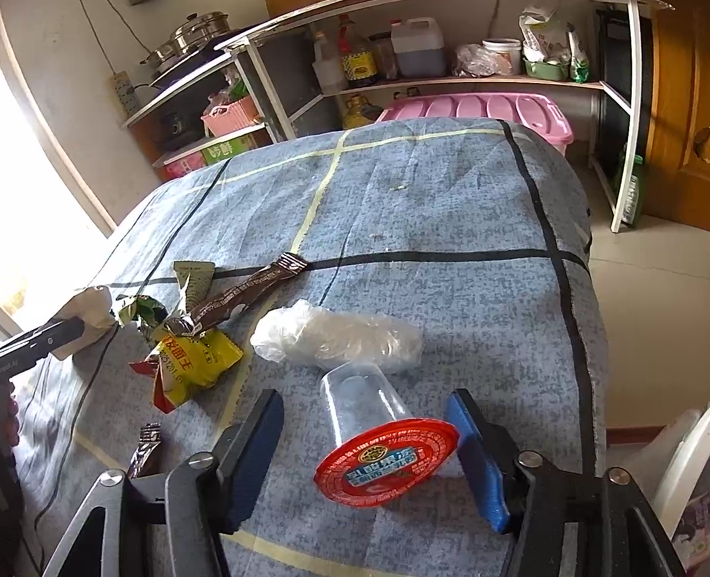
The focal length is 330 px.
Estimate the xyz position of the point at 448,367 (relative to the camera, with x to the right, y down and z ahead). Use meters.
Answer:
(0.038, 0.032, 0.127)

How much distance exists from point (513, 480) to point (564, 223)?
16.6 centimetres

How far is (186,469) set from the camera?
0.065 meters

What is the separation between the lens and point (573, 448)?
0.285 ft

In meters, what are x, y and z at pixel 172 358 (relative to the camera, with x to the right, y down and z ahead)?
(-0.093, 0.034, 0.144)

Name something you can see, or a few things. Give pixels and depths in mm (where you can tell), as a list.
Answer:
- small dark wrapper (144, 449): 137 mm
- red foil lid (380, 451): 82 mm
- crumpled clear plastic bag (338, 338)

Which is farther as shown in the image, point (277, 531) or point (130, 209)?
point (130, 209)

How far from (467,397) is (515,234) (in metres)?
0.109

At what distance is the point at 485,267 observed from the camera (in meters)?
0.157

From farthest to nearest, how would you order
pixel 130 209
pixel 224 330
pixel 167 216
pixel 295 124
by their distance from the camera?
1. pixel 130 209
2. pixel 295 124
3. pixel 167 216
4. pixel 224 330

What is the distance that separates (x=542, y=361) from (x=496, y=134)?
21.6 centimetres

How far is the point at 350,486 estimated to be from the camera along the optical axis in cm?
8.7

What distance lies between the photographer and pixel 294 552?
3.66 inches

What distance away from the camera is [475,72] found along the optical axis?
0.806 m

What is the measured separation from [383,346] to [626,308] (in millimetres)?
821

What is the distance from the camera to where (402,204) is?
0.212 metres

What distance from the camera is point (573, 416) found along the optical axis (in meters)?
0.095

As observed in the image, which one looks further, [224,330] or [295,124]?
[295,124]
